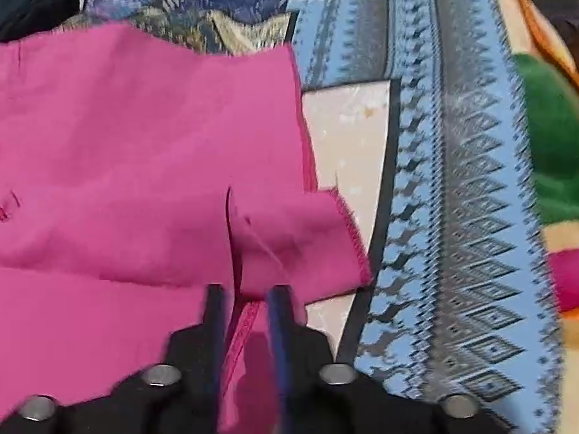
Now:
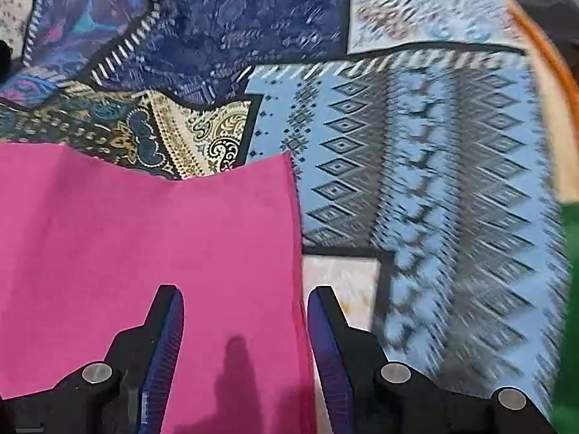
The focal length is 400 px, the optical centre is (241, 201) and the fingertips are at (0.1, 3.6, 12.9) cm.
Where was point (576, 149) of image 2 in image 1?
[524, 25]
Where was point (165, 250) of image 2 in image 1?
[221, 102]
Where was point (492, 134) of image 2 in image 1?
[462, 18]
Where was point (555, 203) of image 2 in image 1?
[511, 52]
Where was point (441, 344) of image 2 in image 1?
[440, 122]
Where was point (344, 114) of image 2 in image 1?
[359, 16]
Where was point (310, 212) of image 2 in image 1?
[338, 68]
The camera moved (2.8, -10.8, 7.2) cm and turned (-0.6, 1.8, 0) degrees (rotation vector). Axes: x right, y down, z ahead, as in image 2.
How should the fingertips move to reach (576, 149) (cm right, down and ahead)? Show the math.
Same point in image 1: (524, 25)
Lens distortion: too large to triangulate
Depth by eye ~ 15.8 cm
Right of the camera ~ 18.2 cm
Down from the camera ~ -2.8 cm
From the fingertips = (right, down, depth) - fingertips = (18.2, -2.8, 15.8) - (0.1, 3.6, 12.9) = (18.1, -6.4, 2.9) cm
Is that point where the fingertips would close? no
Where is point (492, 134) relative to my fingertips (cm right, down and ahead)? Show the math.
Same point in image 1: (462, 18)
Lens distortion: too large to triangulate
Depth by eye ~ 17.9 cm
Right of the camera ~ 13.3 cm
Down from the camera ~ -3.5 cm
From the fingertips = (right, down, depth) - fingertips = (13.3, -3.5, 17.9) - (0.1, 3.6, 12.9) = (13.2, -7.1, 5.0) cm
Is that point where the fingertips would close? no
